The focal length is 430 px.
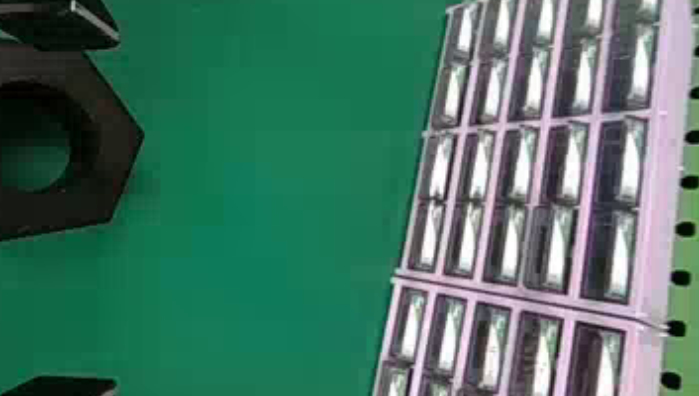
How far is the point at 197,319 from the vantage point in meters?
0.30

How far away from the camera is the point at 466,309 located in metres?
0.40

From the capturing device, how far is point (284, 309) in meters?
0.36

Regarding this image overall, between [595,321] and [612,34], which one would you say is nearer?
[595,321]

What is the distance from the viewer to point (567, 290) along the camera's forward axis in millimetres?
354

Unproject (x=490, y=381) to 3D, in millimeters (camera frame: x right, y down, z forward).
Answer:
(120, 157, 366)

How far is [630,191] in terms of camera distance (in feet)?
1.13

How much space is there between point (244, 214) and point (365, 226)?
0.14 metres

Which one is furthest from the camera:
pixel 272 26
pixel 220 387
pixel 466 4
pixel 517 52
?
pixel 466 4

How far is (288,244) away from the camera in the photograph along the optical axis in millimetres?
364

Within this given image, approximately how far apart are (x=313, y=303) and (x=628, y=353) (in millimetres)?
249

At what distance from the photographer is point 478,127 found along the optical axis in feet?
1.48

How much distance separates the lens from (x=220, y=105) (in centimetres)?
31.4

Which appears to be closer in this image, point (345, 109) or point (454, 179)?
point (345, 109)

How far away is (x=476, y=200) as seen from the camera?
17.13 inches

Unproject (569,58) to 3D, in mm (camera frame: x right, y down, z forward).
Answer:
(205, -131, 413)

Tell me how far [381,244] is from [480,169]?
0.413 feet

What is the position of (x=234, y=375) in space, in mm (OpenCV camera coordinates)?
(-91, 140, 328)

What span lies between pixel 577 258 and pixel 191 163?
0.31 m

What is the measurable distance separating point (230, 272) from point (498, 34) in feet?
1.19

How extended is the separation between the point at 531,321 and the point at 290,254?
0.21 meters

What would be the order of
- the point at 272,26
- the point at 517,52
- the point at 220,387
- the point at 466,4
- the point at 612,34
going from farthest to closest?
the point at 466,4 > the point at 517,52 > the point at 612,34 > the point at 272,26 > the point at 220,387

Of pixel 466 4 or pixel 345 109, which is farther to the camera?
pixel 466 4
